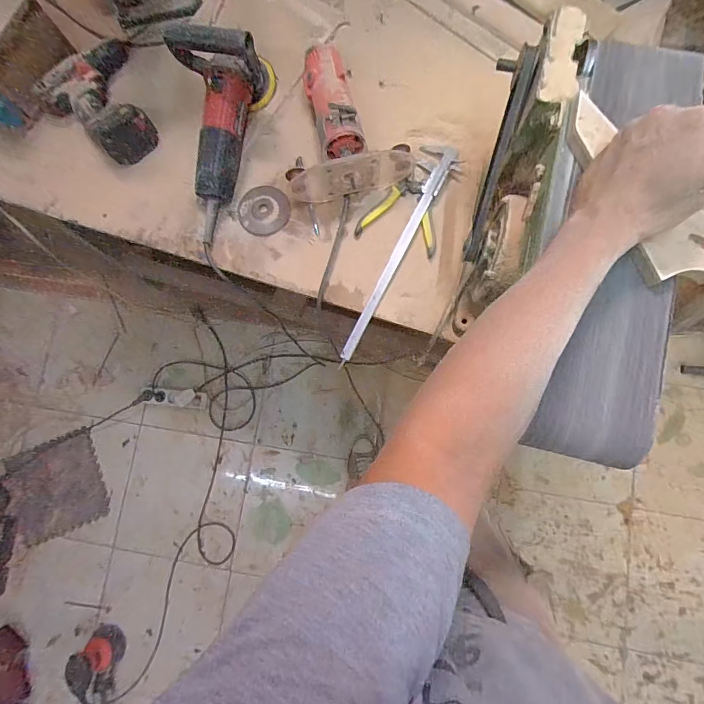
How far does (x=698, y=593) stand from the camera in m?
1.17

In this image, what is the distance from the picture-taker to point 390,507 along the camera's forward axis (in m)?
0.21

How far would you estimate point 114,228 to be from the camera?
2.188 ft

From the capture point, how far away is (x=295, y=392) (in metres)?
1.32

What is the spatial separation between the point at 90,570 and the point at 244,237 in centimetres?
126.9

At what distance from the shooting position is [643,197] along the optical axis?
0.998 feet

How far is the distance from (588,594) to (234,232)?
1388 mm

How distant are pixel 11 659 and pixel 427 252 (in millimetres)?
1786

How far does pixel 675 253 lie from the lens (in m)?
0.35

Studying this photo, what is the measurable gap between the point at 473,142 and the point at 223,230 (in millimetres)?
449

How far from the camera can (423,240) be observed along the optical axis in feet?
2.11

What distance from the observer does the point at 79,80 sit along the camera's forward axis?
0.68m

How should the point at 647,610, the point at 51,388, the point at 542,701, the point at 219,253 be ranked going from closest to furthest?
the point at 542,701 < the point at 219,253 < the point at 647,610 < the point at 51,388

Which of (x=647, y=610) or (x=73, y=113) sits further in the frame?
(x=647, y=610)

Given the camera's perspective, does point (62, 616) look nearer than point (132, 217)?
No

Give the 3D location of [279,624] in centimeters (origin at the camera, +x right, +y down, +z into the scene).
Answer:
(-3.2, 12.0, 17.4)

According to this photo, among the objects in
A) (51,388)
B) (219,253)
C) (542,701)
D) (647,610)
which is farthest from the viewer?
(51,388)

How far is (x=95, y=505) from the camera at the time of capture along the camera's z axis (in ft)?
4.25

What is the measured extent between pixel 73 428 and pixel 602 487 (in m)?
1.71

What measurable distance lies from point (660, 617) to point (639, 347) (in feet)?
4.29

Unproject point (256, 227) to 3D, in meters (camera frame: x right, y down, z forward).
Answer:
(-0.160, -0.208, 0.661)

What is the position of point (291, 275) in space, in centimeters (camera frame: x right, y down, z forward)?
(-10.0, -12.5, 64.9)

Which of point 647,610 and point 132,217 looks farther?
point 647,610
